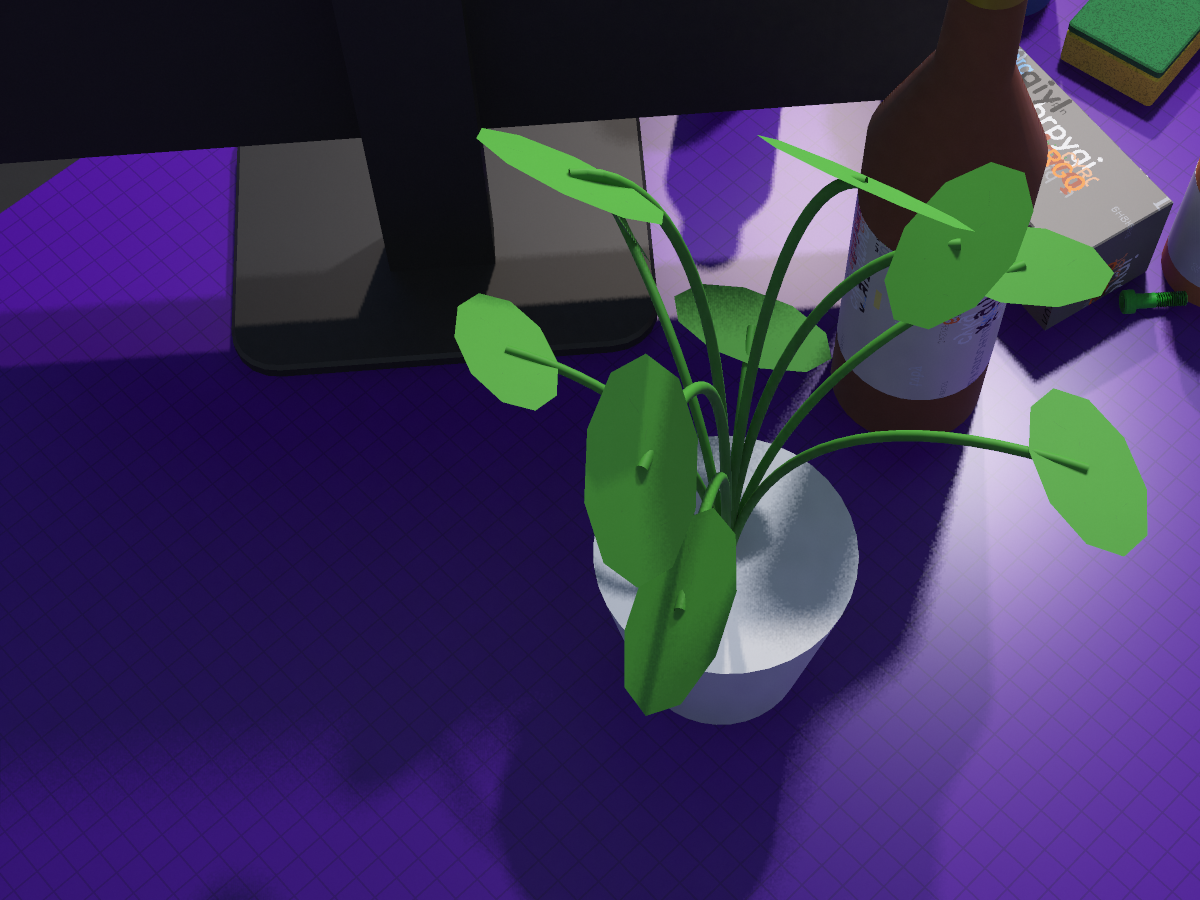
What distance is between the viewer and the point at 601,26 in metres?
0.87

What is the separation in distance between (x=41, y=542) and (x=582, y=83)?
13.59 inches

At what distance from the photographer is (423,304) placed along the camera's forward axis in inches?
38.22

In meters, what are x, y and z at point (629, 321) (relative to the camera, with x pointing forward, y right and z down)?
(0.962, 0.015, -0.066)

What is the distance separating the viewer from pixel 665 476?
56.2 centimetres

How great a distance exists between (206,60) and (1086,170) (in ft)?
1.42

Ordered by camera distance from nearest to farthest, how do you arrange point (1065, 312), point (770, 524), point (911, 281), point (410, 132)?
point (911, 281)
point (770, 524)
point (410, 132)
point (1065, 312)

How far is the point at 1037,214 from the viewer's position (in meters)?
0.93

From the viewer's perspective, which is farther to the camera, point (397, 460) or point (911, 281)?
point (397, 460)

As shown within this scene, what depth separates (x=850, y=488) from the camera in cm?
92.3

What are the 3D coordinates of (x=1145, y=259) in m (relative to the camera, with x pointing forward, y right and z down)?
(0.966, 0.280, -0.098)

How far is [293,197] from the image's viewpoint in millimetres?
1007

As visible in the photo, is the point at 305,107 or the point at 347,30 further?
the point at 305,107

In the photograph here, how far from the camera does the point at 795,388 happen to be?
952mm

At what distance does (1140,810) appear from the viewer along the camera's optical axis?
840mm

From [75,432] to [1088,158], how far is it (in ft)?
1.73

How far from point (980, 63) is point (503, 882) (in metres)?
0.40

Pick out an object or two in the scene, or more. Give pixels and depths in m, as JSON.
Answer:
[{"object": "bolt", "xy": [1150, 300], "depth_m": 0.961}]
